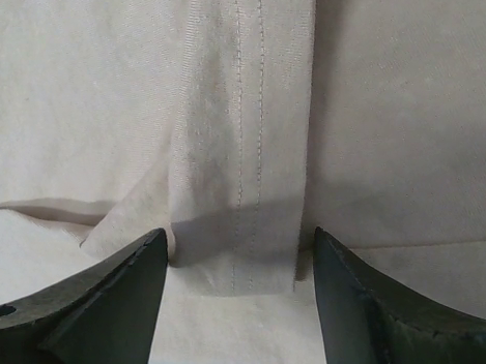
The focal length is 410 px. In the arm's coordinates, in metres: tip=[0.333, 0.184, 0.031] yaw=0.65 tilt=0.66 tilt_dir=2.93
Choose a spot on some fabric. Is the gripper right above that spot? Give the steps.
Fabric: at (236, 96)
Spot straight below the gripper: (245, 233)
Offset right in the picture ≈ -0.003 m
Offset up in the picture ≈ 0.051 m
Picture right, in the arm's axes = (cos(yaw), sin(yaw)) = (cos(0.65), sin(0.65)) = (0.796, 0.605)
Picture up, in the arm's axes = (-sin(yaw), cos(yaw)) = (-0.605, 0.796)
Move = offset right × picture right + offset up × picture up = -0.003 × (0.796, 0.605) + 0.051 × (-0.605, 0.796) = (-0.033, 0.039) m
Goal = tip + move = (0.333, 0.184) + (-0.033, 0.039) = (0.300, 0.223) m
Length of the move = √((-0.033)² + 0.039²) = 0.051 m
Lined up (within 0.02 m)? 0.051 ≥ 0.02, so no
